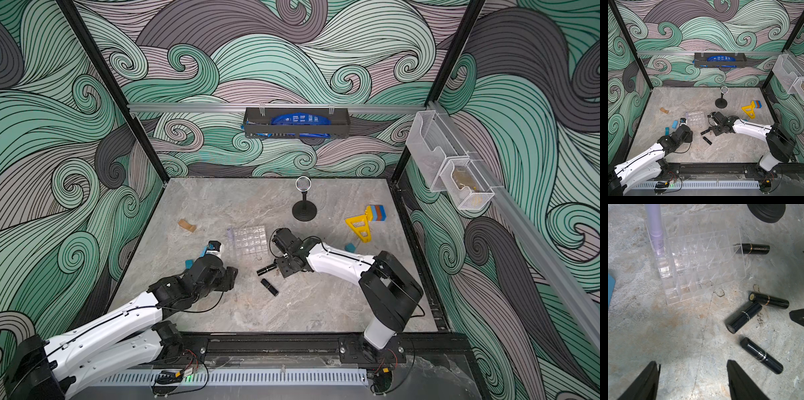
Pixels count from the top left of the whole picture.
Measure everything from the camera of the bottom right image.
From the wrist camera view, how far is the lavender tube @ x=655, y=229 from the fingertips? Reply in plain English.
Looks like 15.0 cm.

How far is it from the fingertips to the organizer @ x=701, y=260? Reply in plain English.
Looks like 19.0 cm.

